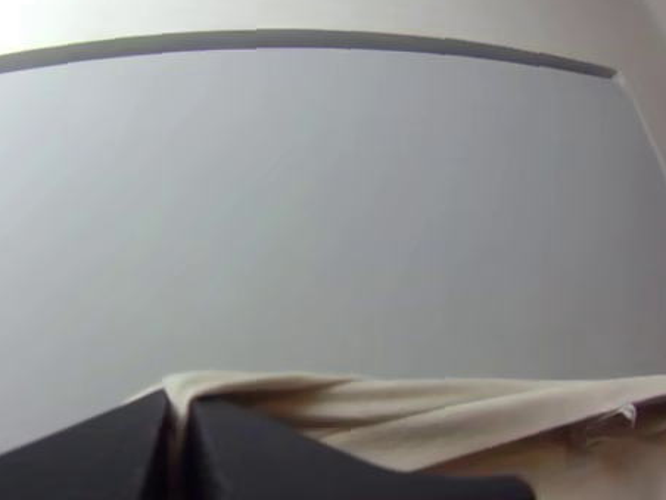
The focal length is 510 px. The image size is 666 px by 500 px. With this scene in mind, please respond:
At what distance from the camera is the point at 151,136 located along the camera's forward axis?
1.652ft

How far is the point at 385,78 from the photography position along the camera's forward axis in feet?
2.027

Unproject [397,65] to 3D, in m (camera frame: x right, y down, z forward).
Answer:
(0.095, -0.236, 0.634)

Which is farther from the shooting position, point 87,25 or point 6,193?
point 87,25

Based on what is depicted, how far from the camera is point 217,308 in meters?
0.453

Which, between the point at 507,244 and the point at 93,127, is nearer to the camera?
the point at 93,127

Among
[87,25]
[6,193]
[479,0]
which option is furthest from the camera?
[479,0]

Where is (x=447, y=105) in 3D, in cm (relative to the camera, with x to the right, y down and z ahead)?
(15.5, -18.1, 62.9)

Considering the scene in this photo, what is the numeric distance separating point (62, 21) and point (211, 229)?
14.04 inches

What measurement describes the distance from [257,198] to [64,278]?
0.676ft

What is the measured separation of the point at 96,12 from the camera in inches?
21.89

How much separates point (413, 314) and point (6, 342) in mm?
394

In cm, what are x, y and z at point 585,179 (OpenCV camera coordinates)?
(36.8, -9.9, 65.7)

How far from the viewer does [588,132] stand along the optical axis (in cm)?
70.0

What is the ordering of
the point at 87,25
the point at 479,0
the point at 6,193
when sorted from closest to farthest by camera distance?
the point at 6,193, the point at 87,25, the point at 479,0

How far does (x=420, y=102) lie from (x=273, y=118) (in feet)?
0.640

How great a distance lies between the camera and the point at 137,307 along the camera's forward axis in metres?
0.433

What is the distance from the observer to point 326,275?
19.49 inches

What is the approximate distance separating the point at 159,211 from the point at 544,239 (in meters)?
0.450

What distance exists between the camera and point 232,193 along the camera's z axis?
50.1 cm

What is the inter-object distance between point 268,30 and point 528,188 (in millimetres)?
380

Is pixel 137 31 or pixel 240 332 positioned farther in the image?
pixel 137 31

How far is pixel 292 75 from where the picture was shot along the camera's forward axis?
0.582 meters
